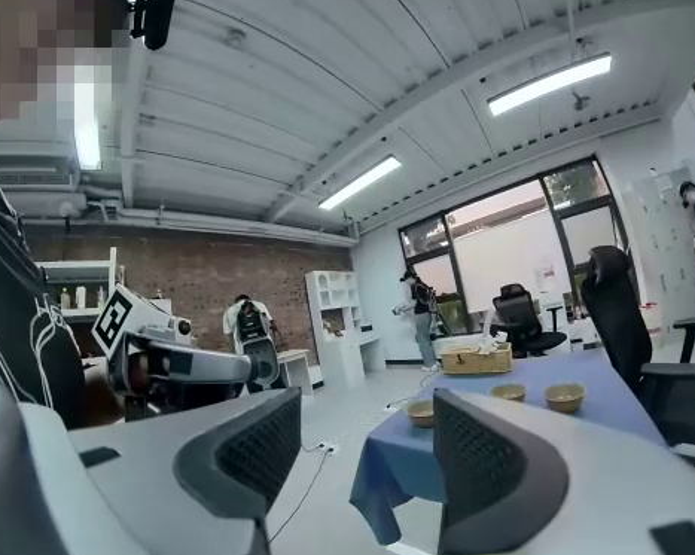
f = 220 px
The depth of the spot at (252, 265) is 3.27 m.
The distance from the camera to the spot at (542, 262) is 2.20 m.
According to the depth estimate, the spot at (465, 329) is 3.38 m from the camera.
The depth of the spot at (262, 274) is 3.35 m.
